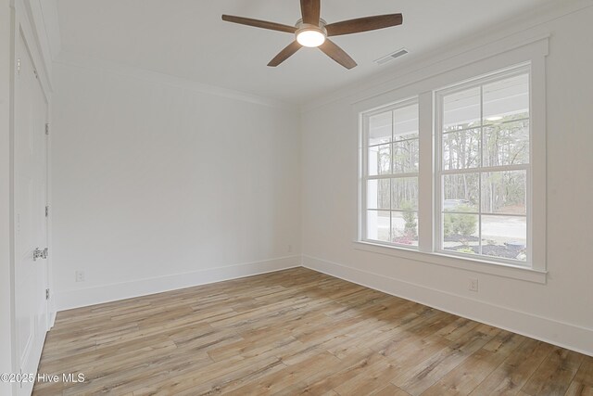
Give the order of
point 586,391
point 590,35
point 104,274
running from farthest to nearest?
point 104,274 > point 590,35 > point 586,391

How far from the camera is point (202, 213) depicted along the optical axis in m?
4.16

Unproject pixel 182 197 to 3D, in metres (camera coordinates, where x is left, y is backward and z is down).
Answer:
(1.53, -4.00, -0.01)

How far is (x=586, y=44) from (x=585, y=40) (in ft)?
0.14

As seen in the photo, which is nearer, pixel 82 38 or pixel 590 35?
pixel 590 35

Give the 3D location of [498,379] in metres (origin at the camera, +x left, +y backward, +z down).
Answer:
(-1.36, -2.01, 1.23)

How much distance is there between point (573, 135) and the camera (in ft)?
7.85

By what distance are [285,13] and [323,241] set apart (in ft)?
10.6

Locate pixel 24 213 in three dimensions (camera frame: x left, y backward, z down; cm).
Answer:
(175, -191, 10)

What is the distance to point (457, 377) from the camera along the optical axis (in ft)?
6.66

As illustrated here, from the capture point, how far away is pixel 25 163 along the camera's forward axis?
197cm

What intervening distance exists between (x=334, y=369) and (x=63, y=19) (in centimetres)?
367

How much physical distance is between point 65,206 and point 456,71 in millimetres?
4430

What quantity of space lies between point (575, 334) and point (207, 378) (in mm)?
2846

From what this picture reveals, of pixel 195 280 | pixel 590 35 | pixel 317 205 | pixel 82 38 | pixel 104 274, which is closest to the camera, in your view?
pixel 590 35

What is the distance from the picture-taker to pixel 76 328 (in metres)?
2.78

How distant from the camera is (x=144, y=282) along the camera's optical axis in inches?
146

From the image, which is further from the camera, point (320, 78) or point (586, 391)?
point (320, 78)

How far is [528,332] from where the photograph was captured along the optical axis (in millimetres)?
2594

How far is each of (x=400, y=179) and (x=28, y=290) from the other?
370 centimetres

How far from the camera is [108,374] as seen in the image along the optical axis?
6.82ft

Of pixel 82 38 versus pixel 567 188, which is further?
pixel 82 38

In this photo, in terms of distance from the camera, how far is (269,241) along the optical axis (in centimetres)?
483
